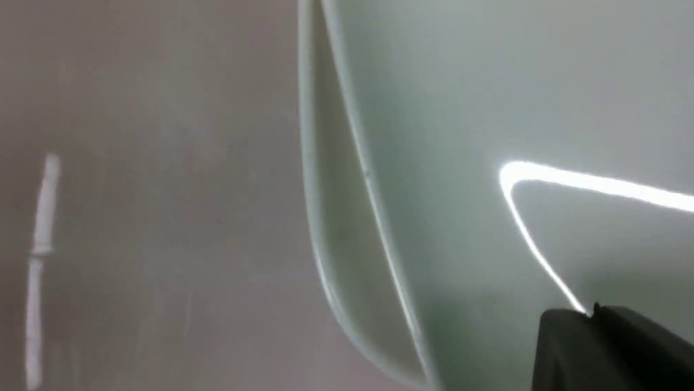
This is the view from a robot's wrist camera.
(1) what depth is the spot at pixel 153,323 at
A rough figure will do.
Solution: Roughly 16 cm
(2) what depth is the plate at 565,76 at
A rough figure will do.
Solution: Roughly 16 cm
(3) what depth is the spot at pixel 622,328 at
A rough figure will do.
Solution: Roughly 11 cm
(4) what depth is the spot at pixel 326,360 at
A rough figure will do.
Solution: Roughly 17 cm
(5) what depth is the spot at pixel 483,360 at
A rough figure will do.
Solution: Roughly 16 cm
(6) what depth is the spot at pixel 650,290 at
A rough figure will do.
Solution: Roughly 16 cm
